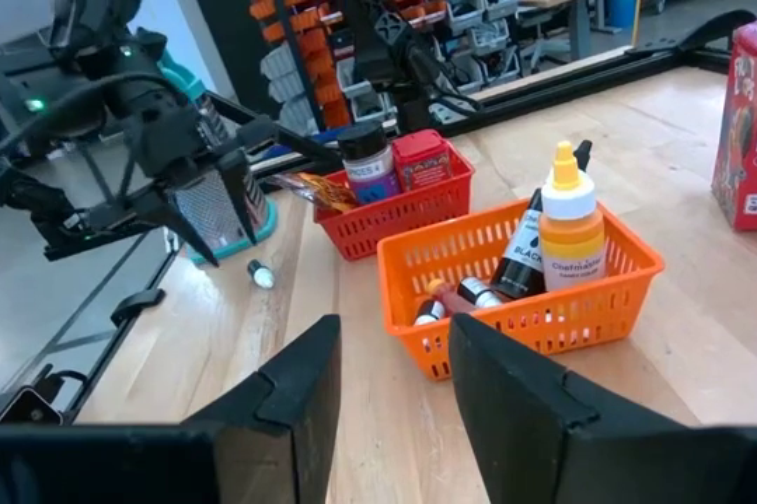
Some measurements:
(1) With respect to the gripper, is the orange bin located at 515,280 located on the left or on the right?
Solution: right
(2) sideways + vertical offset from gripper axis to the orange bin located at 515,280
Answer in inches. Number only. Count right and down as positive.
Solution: 3.8, 2.6
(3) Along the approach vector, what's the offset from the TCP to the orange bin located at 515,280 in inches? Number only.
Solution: 7.1
